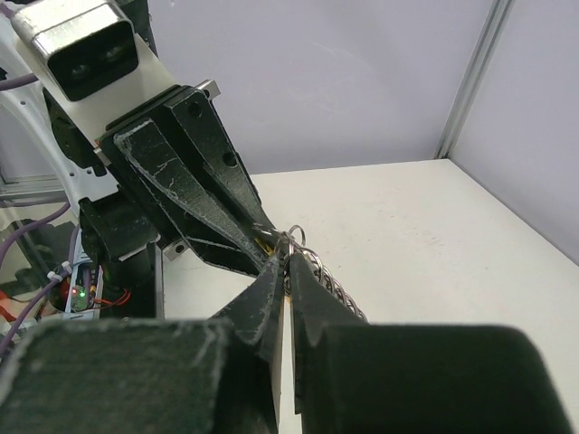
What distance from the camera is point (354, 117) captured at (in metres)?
0.811

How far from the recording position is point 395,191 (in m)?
0.755

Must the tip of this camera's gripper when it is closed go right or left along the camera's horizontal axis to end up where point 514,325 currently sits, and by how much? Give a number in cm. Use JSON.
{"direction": "right", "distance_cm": 32.8}

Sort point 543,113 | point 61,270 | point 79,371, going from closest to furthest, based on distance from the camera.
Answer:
point 79,371 → point 61,270 → point 543,113

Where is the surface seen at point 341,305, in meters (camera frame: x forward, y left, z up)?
(0.091, -0.013, -0.022)

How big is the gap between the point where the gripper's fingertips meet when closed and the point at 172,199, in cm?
8.0

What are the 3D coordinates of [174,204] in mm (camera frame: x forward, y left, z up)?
(211, 70, 9)

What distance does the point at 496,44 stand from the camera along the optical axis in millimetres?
756

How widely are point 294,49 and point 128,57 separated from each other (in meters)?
0.564

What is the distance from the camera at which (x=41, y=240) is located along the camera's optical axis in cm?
73.9

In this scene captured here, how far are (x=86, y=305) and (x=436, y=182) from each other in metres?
0.720

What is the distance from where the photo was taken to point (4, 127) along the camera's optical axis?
61.3 cm

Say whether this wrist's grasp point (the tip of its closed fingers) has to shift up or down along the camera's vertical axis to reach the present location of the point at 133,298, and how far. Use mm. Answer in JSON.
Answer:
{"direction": "down", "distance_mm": 91}

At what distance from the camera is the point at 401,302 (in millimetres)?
523

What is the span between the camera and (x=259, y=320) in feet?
0.259

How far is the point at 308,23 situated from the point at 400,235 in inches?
16.91

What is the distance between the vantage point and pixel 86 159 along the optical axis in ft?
0.993

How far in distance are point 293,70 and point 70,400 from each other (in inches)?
29.19

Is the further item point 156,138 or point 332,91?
point 332,91

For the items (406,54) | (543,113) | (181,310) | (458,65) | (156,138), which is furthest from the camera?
(458,65)

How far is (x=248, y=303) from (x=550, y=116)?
0.792 meters

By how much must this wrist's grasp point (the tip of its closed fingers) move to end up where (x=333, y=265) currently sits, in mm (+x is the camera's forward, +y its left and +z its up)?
(421, -70, -57)

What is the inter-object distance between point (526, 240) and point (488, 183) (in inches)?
7.57

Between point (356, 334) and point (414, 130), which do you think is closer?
point (356, 334)

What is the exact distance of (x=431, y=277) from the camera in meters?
0.568

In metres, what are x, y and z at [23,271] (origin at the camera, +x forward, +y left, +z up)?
(0.780, 0.600, -0.117)

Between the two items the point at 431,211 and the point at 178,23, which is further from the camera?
the point at 431,211
